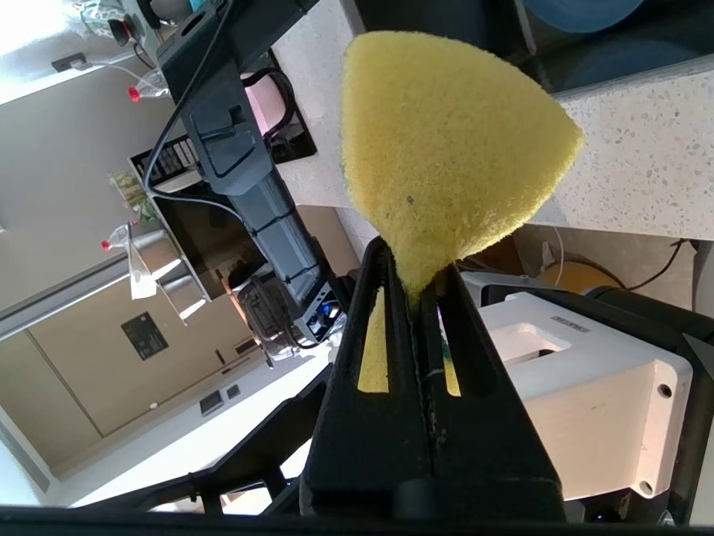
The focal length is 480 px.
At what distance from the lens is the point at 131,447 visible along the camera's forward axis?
390.4 centimetres

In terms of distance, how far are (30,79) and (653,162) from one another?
1803mm

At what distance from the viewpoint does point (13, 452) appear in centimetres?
346.5

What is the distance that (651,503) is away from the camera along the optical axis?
17.04 inches

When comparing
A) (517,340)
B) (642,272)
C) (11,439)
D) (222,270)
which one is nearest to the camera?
(517,340)

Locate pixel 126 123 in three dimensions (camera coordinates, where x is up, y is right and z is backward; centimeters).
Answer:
(52.9, -85.1, -175.6)

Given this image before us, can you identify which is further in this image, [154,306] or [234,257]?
[154,306]

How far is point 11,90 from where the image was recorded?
153.5 cm

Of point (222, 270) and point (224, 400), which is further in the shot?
point (224, 400)

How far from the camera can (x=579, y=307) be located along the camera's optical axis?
48.5cm

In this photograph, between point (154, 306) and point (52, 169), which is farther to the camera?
point (154, 306)

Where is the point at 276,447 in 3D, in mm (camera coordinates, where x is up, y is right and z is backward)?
(-145, -66, -387)

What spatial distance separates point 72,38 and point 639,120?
1.57m

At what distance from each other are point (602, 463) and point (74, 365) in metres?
4.32

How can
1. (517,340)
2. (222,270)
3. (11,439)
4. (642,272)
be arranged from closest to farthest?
1. (517,340)
2. (642,272)
3. (222,270)
4. (11,439)

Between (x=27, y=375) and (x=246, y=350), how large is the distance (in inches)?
67.31

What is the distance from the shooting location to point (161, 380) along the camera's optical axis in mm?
4174

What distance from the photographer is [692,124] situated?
0.848 ft

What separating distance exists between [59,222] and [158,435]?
8.910 feet

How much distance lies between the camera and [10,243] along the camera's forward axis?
171.7 cm

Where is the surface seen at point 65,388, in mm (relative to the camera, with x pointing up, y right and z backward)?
(-981, -2386, -3880)

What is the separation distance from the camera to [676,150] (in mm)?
274

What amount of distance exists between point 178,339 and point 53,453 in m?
1.39
